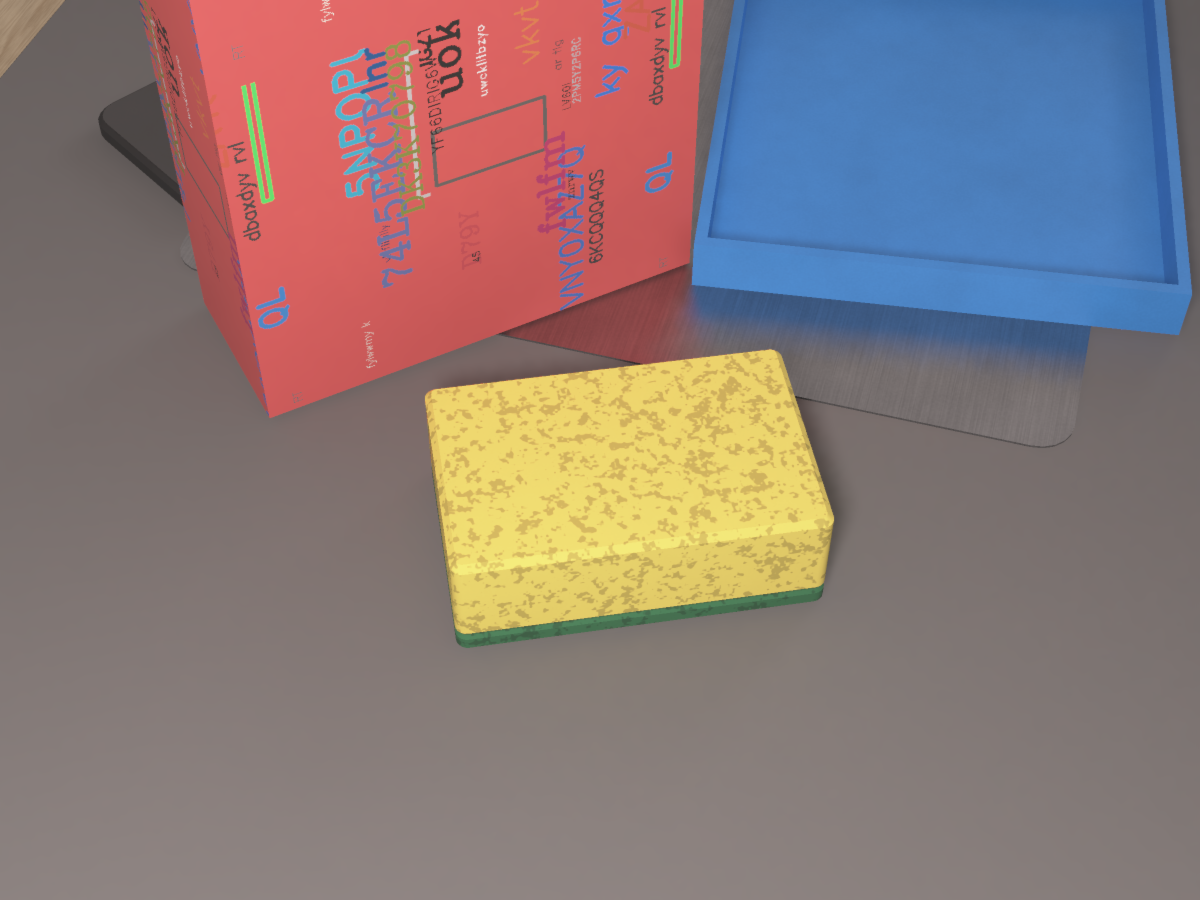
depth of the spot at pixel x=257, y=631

54.9 cm

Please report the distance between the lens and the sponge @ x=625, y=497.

53.4 cm

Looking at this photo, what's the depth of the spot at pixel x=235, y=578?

56.2 cm

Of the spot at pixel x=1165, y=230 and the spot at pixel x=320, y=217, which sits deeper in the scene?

the spot at pixel x=1165, y=230

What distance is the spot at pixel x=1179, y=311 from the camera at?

62.3 cm

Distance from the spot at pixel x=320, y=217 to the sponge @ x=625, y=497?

12.5 cm

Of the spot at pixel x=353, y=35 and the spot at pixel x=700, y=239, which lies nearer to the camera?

the spot at pixel x=353, y=35

